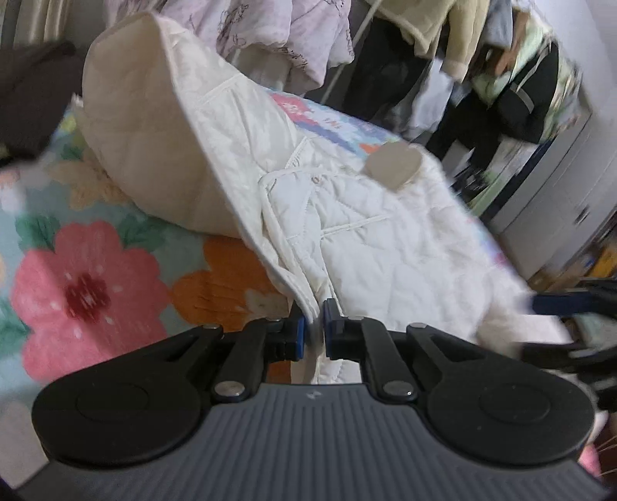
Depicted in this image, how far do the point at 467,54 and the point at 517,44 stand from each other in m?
0.34

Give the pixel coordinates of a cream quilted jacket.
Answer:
[347, 215]

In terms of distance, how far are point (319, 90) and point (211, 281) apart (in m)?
1.11

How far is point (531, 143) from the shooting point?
1.12m

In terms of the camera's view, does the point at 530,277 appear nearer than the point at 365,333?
No

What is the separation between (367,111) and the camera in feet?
3.66

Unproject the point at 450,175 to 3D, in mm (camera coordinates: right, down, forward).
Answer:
(905, -450, 1726)

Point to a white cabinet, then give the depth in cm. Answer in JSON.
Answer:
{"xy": [558, 185], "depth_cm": 211.5}

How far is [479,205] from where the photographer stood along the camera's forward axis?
7.101 ft

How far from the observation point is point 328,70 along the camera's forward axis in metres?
1.03

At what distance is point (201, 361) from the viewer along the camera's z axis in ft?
0.24

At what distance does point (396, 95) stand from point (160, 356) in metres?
1.29

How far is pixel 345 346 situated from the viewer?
102 mm

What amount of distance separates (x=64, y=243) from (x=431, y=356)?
0.987ft

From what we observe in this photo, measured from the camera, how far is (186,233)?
27.7 centimetres

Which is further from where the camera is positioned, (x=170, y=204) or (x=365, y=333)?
(x=170, y=204)

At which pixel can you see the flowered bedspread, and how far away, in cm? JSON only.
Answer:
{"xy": [85, 285], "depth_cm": 18.8}

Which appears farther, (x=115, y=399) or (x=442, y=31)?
(x=442, y=31)

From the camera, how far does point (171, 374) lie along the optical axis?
0.06 m

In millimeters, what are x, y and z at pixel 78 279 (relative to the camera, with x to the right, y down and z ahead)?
(-201, 30, 188)
